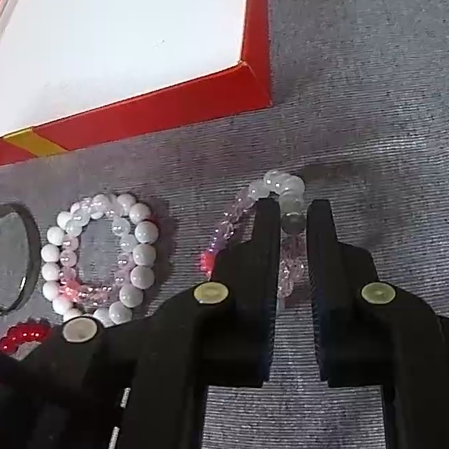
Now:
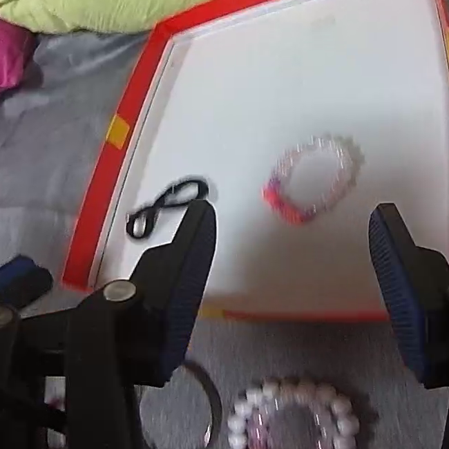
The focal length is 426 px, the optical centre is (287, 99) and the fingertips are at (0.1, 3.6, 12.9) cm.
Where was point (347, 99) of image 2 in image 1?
out of view
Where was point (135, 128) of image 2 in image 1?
out of view
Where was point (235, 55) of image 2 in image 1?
out of view
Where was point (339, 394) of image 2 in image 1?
[138, 202]
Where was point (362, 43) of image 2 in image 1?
out of view
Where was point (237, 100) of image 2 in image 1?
out of view
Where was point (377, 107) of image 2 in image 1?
out of view
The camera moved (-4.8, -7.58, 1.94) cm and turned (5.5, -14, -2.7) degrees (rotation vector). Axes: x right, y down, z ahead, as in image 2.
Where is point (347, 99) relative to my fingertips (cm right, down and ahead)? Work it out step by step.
Match in image 1: out of view, so can't triangulate
Estimated depth ~ 26.9 cm
Right of the camera = (x - centre x) * depth / focal length = (347 - 287) * 26.9 / 426 = 3.8 cm
Down from the camera = (y - centre y) * depth / focal length = (99 - 99) * 26.9 / 426 = 0.0 cm
From the fingertips = (right, down, depth) - fingertips = (3.8, 0.0, 26.9) - (0.1, 3.6, 12.9) = (3.7, -3.6, 14.0) cm
If I closed now, would that point be between the fingertips? no
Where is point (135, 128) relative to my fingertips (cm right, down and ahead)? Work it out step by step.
Match in image 1: out of view, so can't triangulate
Estimated depth ~ 35.5 cm
Right of the camera ~ -13.4 cm
Down from the camera ~ 2.5 cm
From the fingertips = (right, down, depth) - fingertips = (-13.4, 2.5, 35.5) - (0.1, 3.6, 12.9) = (-13.5, -1.1, 22.6) cm
If I closed now, would that point be between the fingertips? no
